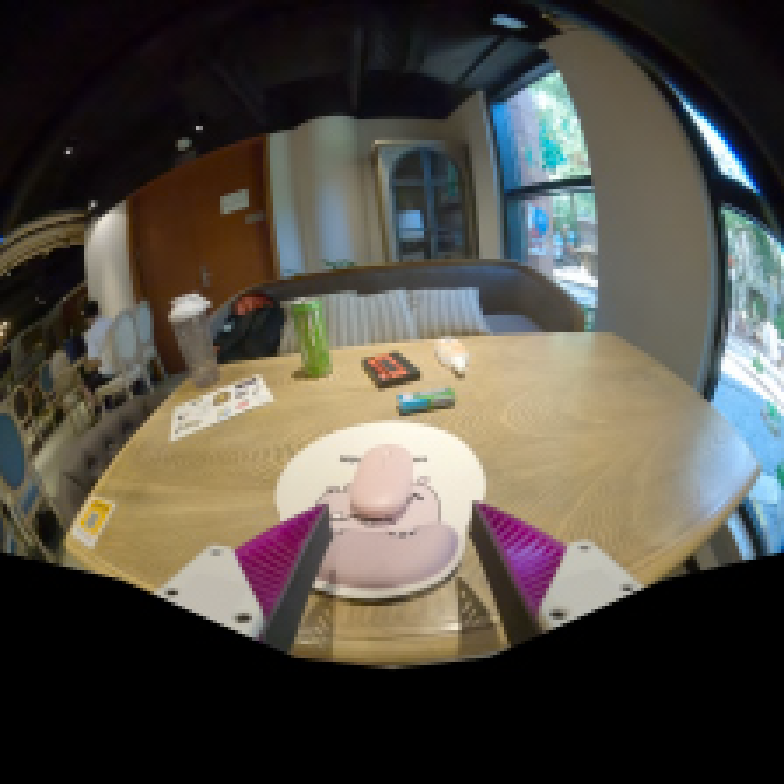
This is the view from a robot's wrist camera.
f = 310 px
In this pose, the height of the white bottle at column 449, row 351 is 0.8 in.
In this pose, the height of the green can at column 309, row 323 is 5.7 in.
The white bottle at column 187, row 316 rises 7.7 in from the table.
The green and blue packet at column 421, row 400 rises 0.8 in from the table.
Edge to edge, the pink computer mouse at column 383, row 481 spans 2.4 in.
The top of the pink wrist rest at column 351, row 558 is 0.7 in above the table.
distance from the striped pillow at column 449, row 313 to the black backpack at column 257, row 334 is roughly 35.7 in
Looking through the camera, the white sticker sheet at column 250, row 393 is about 21.8 in away.
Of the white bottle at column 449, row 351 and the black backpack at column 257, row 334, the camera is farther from the black backpack.
